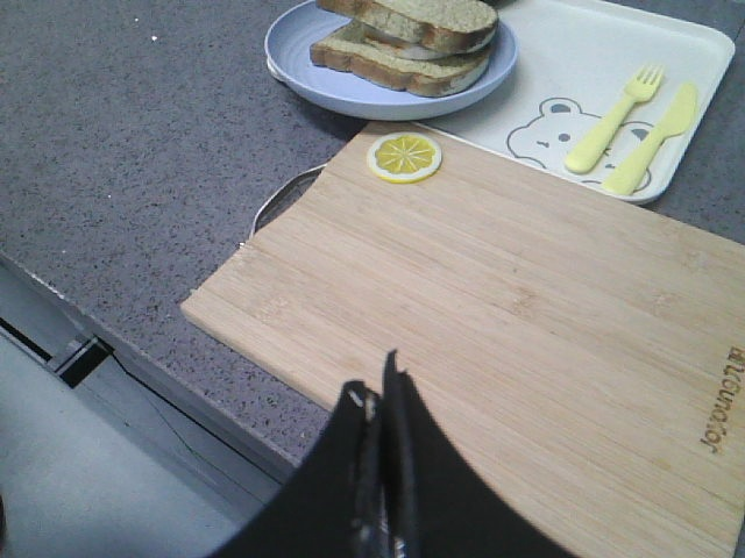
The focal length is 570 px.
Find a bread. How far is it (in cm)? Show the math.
Location: (342, 51)
Edge pixels: (313, 43), (480, 75)
Size in the image = sqrt((480 - 313)**2 + (75 - 43)**2) = 170 px
Real size ~ 15.3 cm
Depth = focal length * real size / size in the image = 570 * 15.3 / 170 = 51.3 cm
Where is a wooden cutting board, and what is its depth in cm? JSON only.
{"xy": [562, 320], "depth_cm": 35.2}
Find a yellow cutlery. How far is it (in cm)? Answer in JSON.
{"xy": [624, 179], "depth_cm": 43.8}
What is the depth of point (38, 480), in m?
1.162
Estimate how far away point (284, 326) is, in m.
0.362
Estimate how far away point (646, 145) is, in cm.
46.3
